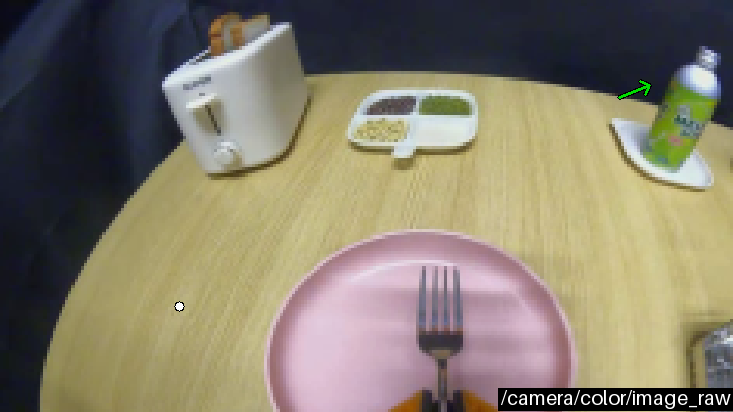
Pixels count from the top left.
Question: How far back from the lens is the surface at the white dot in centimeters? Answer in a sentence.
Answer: Its depth is about 28.4 centimetres.

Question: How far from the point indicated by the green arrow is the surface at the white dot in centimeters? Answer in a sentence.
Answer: It's about 82.4 centimetres.

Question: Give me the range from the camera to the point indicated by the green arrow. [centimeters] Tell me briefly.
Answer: Approximately 47.4 centimetres.

